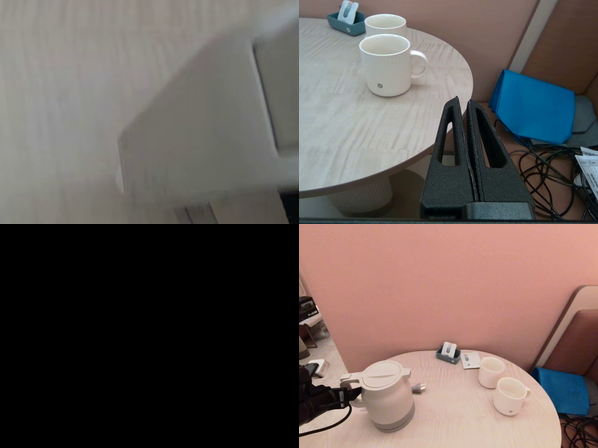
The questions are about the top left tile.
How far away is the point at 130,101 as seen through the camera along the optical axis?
0.247 metres

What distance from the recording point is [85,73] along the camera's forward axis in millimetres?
243

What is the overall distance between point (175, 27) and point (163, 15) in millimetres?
11

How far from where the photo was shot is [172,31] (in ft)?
0.881

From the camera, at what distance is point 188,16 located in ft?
0.904

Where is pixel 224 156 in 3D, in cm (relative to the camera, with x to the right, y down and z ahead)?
(1.3, 0.8, 7.7)

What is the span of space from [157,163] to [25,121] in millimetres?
133

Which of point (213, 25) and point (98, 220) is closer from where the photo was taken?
point (98, 220)

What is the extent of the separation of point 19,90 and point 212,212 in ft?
0.423

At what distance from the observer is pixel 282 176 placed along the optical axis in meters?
0.068

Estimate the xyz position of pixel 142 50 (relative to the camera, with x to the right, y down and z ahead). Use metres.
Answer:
(-0.005, -0.040, 0.258)

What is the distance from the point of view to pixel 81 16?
9.96 inches

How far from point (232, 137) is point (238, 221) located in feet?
0.565

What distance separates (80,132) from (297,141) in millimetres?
180

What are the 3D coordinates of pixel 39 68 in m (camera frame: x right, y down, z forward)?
(-0.067, -0.027, 0.235)

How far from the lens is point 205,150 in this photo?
0.277 ft

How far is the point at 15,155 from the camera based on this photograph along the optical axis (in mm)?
218

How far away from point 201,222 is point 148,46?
0.112 metres

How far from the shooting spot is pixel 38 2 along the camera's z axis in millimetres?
247
